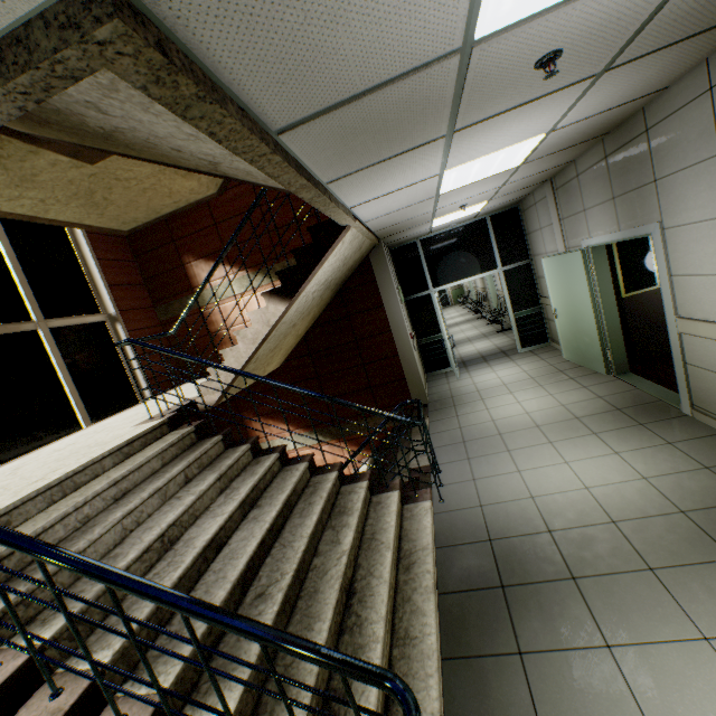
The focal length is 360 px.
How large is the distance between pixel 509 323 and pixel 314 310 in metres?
8.46

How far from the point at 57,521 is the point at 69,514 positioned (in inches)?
4.2

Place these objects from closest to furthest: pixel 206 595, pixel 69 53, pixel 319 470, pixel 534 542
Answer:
1. pixel 69 53
2. pixel 206 595
3. pixel 534 542
4. pixel 319 470

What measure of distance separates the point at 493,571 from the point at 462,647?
0.67 metres

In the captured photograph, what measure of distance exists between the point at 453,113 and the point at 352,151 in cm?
68

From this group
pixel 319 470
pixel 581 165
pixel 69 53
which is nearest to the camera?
pixel 69 53

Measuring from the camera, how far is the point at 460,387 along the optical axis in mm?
7434

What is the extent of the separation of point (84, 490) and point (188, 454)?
2.91 ft

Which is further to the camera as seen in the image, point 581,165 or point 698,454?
point 581,165

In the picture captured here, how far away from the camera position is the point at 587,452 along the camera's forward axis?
13.1 ft

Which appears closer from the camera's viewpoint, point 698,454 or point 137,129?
point 137,129

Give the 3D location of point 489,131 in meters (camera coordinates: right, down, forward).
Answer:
(1.02, -1.76, 2.77)

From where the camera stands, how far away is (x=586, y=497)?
3330 mm

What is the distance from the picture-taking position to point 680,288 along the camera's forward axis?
12.0 ft

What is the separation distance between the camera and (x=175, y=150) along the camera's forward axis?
270 cm

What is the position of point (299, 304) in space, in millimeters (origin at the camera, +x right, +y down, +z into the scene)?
(-803, -727, 4895)

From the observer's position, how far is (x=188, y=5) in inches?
39.4

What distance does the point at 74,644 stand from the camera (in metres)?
1.93

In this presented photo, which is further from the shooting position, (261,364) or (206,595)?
(261,364)

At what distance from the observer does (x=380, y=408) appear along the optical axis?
7344 mm

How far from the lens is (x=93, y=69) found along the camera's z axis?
3.29 feet

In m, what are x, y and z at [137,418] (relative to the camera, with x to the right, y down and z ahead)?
(-2.93, 0.81, 4.75)

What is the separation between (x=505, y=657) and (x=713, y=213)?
3.83 meters
